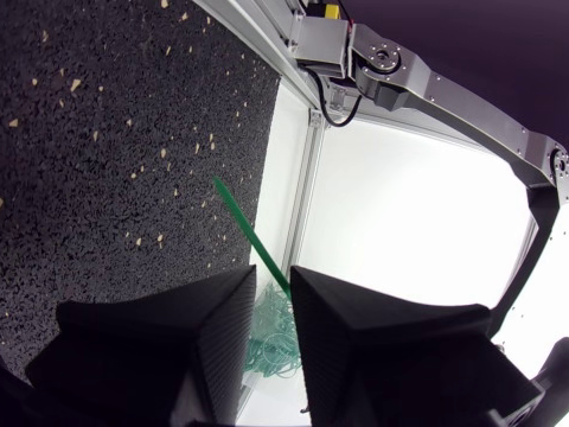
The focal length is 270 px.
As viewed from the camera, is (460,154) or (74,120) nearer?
(74,120)

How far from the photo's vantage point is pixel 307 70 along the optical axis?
0.30 m

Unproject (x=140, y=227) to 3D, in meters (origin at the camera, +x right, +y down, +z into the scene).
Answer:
(-0.087, 0.009, 0.147)

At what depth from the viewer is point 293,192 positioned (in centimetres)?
67.7

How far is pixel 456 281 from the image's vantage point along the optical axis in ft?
2.23

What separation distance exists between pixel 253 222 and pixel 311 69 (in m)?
0.21

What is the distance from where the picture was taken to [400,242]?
70.4cm

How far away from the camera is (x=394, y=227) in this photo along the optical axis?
69.9cm

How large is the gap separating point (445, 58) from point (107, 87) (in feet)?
8.18

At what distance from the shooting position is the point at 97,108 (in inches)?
3.67

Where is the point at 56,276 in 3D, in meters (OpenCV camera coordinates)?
(-0.104, 0.031, 0.088)

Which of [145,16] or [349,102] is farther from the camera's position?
[349,102]

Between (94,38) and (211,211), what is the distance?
0.580 feet

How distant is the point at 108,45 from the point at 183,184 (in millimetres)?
112

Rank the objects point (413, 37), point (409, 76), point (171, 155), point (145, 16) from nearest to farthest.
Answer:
point (145, 16), point (171, 155), point (409, 76), point (413, 37)

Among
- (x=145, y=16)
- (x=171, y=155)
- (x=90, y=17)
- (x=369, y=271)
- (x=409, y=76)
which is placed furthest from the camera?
(x=369, y=271)

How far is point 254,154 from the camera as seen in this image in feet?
1.00

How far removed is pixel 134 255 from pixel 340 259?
67.2 cm

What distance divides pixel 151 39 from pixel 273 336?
45.9 cm

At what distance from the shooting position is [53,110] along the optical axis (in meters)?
0.07

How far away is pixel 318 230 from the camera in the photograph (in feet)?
2.48

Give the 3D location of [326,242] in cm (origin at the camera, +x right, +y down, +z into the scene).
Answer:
(11.9, 8.3, 75.8)

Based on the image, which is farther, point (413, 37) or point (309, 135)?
point (413, 37)
